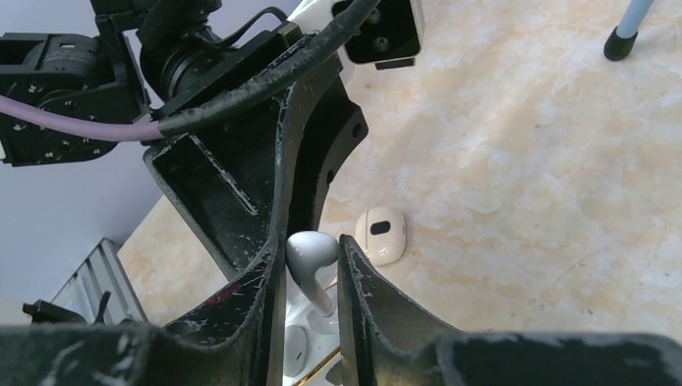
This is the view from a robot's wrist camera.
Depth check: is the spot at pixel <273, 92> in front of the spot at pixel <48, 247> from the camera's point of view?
yep
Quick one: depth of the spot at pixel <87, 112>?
22.5 centimeters
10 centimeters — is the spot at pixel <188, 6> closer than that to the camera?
nope
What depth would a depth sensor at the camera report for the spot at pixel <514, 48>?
42.5 centimeters
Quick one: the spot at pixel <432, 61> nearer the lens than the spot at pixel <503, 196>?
nope
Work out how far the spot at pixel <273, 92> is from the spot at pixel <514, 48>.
34.0 centimeters
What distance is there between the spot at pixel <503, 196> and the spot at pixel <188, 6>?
27.1 centimeters
